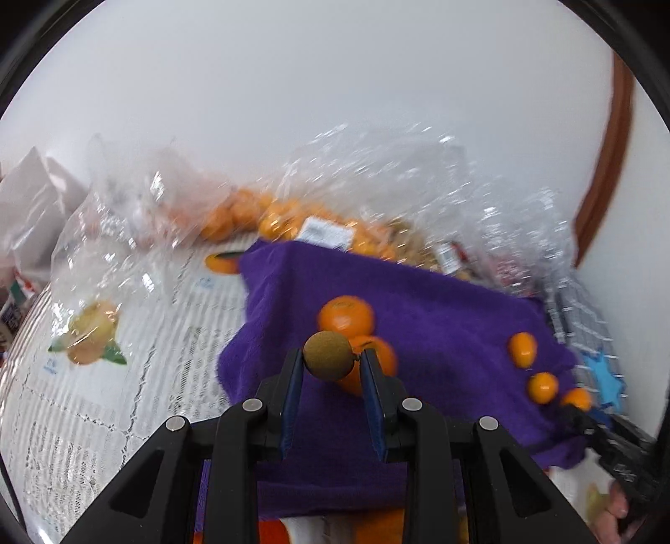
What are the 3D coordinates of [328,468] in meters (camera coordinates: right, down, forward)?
(-0.001, 0.105, 0.125)

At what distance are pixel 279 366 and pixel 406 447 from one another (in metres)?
0.111

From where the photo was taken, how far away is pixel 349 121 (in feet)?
0.990

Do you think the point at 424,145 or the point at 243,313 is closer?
the point at 243,313

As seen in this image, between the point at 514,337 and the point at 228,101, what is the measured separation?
1.532ft

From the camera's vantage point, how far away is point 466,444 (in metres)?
0.062

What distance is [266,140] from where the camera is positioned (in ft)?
1.003

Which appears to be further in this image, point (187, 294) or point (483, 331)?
point (483, 331)

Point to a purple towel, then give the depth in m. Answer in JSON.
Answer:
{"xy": [440, 309], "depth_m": 0.262}

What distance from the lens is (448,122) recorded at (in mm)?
303

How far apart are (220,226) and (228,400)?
18.9 cm

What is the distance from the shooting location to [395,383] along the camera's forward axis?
0.298ft

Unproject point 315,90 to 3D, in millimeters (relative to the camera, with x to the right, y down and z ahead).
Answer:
(-20, -267, 267)

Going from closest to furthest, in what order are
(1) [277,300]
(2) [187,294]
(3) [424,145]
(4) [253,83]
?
(1) [277,300]
(2) [187,294]
(4) [253,83]
(3) [424,145]

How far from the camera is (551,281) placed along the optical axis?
0.287 m

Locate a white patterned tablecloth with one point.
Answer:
(84, 376)

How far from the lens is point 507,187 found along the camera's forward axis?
265 mm

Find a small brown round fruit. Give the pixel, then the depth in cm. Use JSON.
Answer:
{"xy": [329, 356], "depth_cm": 11.7}

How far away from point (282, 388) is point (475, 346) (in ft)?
0.731

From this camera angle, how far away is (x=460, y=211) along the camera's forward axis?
31.4 cm
